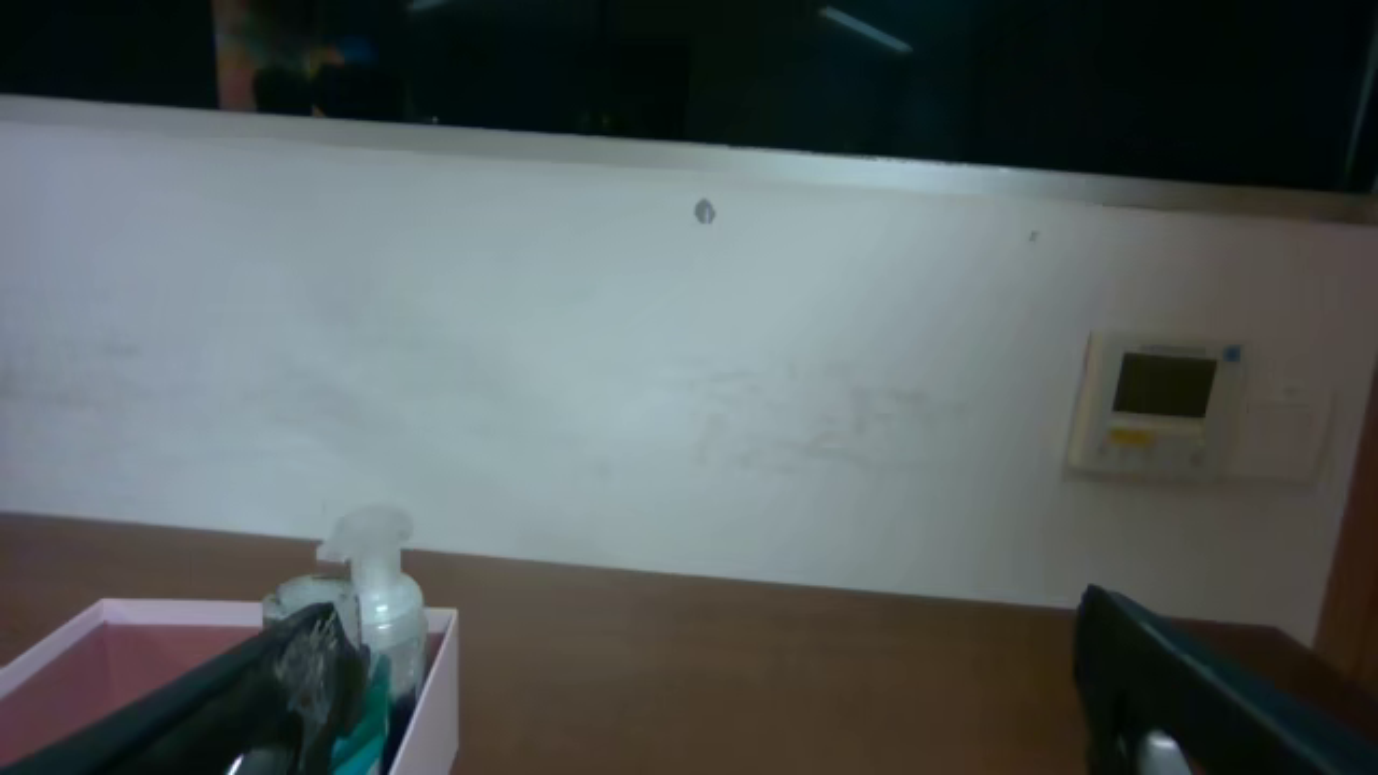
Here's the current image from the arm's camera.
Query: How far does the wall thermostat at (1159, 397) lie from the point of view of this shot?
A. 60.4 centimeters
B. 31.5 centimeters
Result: A.
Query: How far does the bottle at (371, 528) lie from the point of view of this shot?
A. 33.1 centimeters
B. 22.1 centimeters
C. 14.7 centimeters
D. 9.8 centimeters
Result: A.
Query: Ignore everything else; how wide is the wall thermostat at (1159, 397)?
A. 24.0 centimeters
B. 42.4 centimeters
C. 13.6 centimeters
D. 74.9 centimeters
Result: C.
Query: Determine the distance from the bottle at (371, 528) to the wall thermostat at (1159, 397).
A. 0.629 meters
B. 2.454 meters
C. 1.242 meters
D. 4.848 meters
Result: A.
